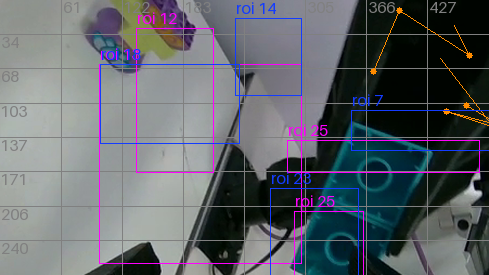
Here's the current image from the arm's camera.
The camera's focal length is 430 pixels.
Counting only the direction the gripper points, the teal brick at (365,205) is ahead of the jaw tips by 21 mm.
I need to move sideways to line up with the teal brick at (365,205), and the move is 43 mm to the right.
